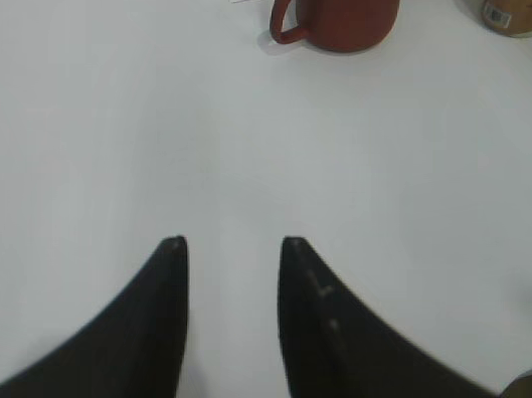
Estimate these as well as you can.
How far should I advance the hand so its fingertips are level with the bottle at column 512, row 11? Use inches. Around 13.4 inches to go.
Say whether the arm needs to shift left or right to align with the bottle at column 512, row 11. Should be right.
